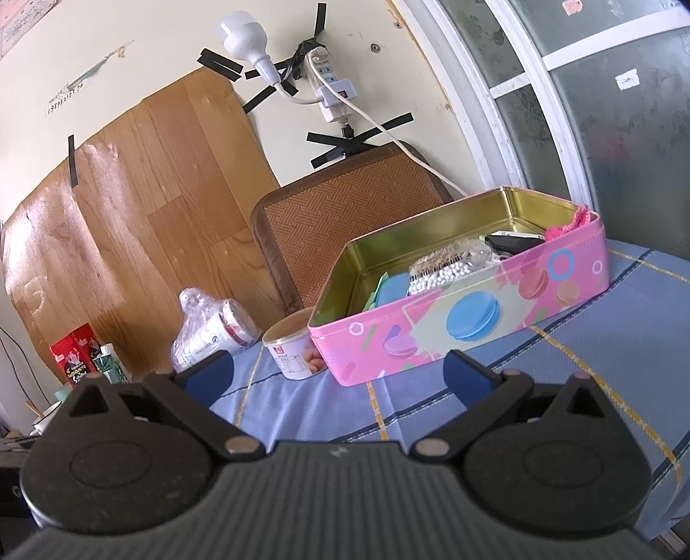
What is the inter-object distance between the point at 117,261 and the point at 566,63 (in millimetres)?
863

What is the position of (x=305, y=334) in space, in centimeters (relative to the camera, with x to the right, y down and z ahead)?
(-3.3, 6.1, 33.8)

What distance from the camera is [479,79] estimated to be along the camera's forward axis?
20.15 inches

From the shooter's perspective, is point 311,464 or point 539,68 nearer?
point 311,464

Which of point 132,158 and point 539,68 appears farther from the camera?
point 132,158

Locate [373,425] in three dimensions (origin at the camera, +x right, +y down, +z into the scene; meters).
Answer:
(0.029, 0.116, 0.232)

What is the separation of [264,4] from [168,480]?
782 mm

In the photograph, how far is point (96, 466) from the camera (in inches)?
1.56

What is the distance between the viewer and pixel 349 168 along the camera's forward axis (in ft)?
1.868

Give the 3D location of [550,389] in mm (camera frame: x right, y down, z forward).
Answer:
(60, 32, 72)

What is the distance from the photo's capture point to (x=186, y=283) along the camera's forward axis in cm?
59.3

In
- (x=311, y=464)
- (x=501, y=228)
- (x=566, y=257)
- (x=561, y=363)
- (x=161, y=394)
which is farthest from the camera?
(x=501, y=228)

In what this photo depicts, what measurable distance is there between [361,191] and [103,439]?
1.837 ft

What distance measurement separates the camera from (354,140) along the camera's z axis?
0.579 m

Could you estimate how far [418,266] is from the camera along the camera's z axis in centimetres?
34.6

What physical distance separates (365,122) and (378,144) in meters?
0.052

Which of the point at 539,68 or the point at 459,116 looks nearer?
the point at 539,68

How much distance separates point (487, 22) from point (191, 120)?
0.588 meters

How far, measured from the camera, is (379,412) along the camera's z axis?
9.55 inches

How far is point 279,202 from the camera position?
0.565 meters

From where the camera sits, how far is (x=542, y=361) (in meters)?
0.201

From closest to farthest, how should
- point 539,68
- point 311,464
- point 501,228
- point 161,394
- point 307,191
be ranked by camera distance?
point 311,464
point 161,394
point 539,68
point 501,228
point 307,191

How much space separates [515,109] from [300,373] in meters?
0.585
